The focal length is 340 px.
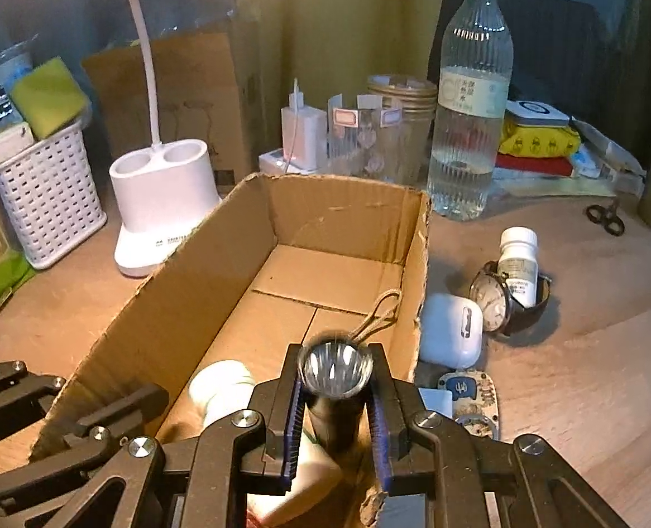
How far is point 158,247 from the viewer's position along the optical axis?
263 mm

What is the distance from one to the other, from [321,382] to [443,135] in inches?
10.13

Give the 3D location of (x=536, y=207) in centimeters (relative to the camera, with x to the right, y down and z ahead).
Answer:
(24.1, -6.5, 33.6)

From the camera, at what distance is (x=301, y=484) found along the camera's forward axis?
10.8 centimetres

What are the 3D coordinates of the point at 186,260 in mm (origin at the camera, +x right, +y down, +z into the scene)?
(-78, -2, 183)

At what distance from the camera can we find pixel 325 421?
103mm

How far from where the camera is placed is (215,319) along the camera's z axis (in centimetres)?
21.2

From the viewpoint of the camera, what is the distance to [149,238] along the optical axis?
27.0cm

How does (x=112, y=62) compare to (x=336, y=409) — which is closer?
(x=336, y=409)

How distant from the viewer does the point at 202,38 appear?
0.734ft

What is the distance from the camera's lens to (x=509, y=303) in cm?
19.1

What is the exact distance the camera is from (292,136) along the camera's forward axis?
0.321m

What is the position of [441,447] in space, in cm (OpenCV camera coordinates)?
(2.6, 4.2, 6.7)

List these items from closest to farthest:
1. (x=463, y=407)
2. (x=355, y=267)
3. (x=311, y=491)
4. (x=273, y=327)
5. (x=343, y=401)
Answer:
(x=343, y=401), (x=311, y=491), (x=463, y=407), (x=273, y=327), (x=355, y=267)

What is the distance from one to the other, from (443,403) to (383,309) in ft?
0.270

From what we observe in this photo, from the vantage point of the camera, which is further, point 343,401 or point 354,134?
point 354,134

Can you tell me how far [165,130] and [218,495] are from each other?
0.334m

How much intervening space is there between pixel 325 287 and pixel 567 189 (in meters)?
0.354

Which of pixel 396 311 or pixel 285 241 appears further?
pixel 285 241

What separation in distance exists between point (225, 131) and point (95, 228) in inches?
6.50

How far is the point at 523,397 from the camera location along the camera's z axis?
176 millimetres

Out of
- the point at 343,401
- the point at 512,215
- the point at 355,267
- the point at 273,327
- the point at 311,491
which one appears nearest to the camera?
the point at 343,401

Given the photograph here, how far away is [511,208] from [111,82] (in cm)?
43.3
